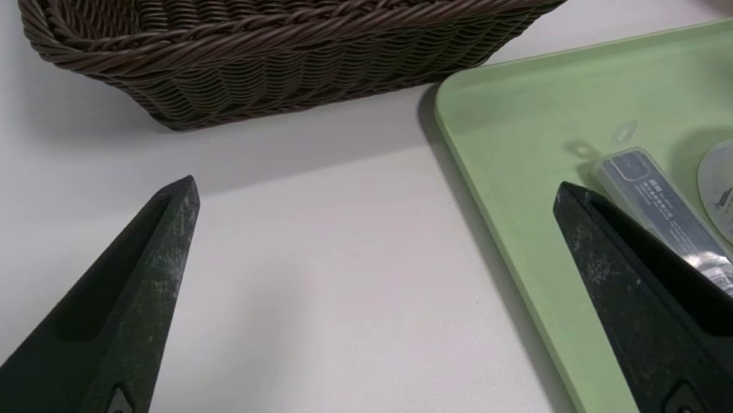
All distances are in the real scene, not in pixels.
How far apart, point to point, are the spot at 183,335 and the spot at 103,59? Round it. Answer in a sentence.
It comes to 14cm.

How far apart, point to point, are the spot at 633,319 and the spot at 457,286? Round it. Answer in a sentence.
It comes to 18cm.

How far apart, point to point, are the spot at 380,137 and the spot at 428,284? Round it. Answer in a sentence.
It comes to 10cm.

